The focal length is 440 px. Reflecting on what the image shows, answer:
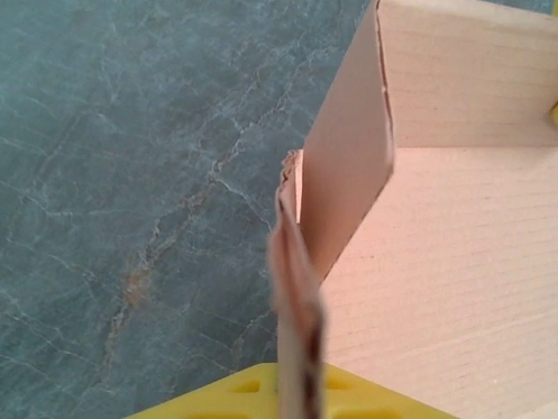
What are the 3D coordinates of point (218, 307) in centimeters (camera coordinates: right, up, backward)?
(-2.4, -3.9, -17.5)

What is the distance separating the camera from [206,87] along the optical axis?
232mm

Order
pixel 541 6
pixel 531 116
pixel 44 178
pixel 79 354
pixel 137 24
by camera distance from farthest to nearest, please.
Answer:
pixel 541 6, pixel 137 24, pixel 44 178, pixel 79 354, pixel 531 116

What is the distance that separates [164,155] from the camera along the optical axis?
203mm

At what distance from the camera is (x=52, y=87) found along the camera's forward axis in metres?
0.204

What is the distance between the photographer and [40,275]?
0.161 meters

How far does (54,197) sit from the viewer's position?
0.584ft

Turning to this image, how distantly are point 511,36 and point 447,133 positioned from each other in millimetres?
29

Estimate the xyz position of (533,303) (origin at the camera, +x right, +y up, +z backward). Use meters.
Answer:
(0.088, -0.033, -0.150)

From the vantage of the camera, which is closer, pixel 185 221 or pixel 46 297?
pixel 46 297

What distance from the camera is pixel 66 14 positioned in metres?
0.229

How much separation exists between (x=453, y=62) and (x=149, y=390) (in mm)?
139

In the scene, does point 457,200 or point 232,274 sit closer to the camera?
point 457,200

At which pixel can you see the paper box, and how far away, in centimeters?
[469, 253], 13.1 centimeters

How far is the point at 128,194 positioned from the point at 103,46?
88 millimetres

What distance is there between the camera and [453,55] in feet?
0.296

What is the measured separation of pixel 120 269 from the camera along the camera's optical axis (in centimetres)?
17.1

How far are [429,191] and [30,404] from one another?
14.1cm
